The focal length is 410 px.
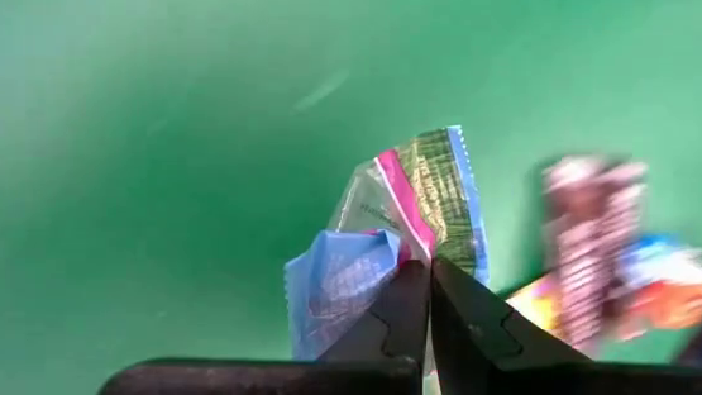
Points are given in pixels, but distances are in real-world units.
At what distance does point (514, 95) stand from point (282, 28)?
3.48 inches

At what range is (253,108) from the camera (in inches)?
4.42

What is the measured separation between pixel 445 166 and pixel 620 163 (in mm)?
121

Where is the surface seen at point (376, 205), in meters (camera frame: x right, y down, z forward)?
(0.007, 0.002, 0.109)

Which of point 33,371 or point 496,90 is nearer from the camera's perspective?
point 33,371

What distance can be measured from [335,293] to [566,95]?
12.9cm

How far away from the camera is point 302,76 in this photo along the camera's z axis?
116 millimetres

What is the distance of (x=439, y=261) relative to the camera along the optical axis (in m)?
0.10

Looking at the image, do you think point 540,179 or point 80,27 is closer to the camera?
point 80,27

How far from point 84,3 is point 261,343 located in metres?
0.10

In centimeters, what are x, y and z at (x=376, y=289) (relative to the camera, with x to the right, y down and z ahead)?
(0.6, 2.1, 9.4)

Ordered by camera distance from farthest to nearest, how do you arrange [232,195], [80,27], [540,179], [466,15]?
1. [540,179]
2. [466,15]
3. [232,195]
4. [80,27]

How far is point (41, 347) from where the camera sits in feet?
0.33

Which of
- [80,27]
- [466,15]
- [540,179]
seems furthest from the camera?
[540,179]

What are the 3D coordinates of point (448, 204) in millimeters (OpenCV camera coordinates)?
(27, 2, 111)

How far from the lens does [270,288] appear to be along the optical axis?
12.4cm

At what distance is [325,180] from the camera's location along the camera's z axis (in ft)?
0.41

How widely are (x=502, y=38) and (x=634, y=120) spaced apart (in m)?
0.09

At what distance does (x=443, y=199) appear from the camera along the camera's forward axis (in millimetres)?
112

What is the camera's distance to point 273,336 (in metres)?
0.13

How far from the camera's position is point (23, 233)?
0.315 feet

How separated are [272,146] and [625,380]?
0.10 metres
